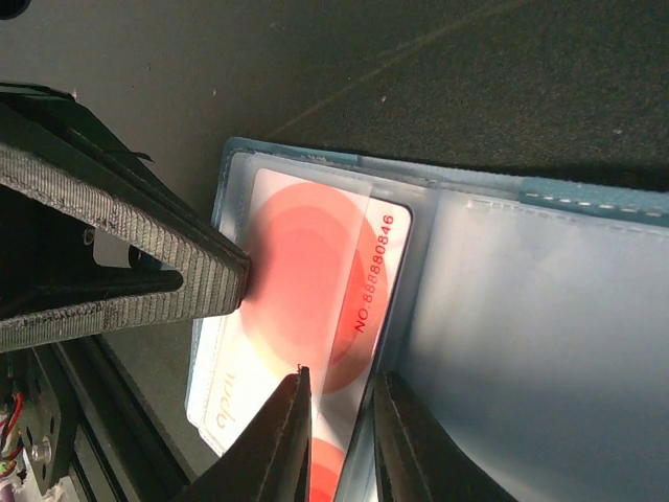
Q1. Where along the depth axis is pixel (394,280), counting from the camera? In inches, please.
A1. roughly 3.5 inches

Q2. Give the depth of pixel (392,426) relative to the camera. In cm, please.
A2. roughly 7.1 centimeters

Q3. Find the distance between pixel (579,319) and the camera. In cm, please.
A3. roughly 7.1 centimeters

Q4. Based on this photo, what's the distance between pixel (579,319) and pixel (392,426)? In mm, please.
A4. roughly 38 millimeters

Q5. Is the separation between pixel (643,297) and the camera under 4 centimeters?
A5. no

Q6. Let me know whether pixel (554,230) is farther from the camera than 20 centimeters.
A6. no

